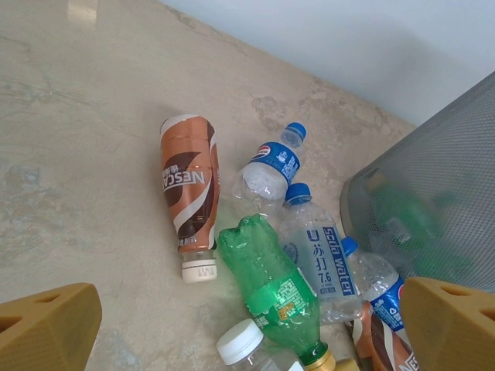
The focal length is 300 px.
The width across the brown Nescafe bottle at [187, 182] works out to 0.051 m.
The picture puts the crushed green bottle at [274, 287] at a depth of 0.269 m.
End to end, the brown Nescafe bottle at [187, 182] spans about 0.161 m.
The brown Nescafe bottle at [187, 182] is at a depth of 0.282 m.
